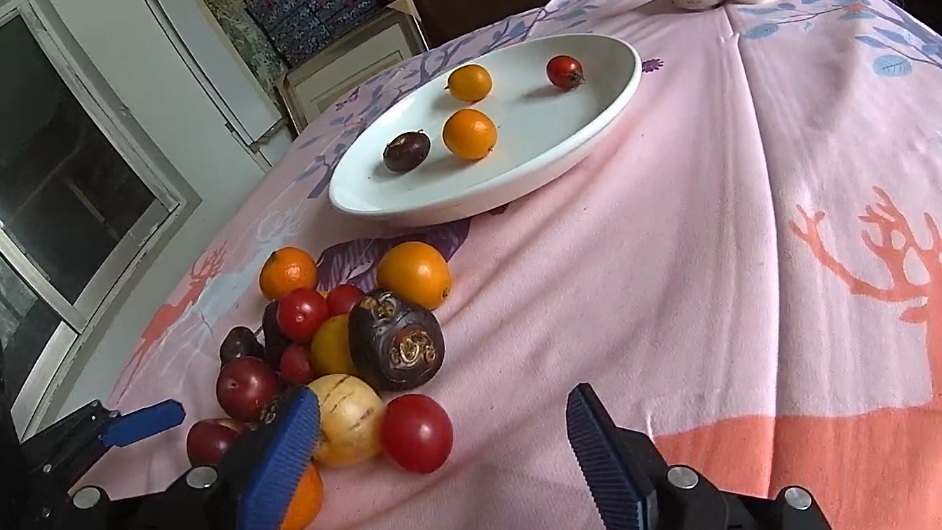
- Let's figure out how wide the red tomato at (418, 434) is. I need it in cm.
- roughly 2.8 cm
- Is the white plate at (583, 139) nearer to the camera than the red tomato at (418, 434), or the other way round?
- the red tomato
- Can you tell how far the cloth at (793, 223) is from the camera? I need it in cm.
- roughly 13.9 cm
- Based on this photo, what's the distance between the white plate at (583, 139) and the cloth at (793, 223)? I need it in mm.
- roughly 113 mm
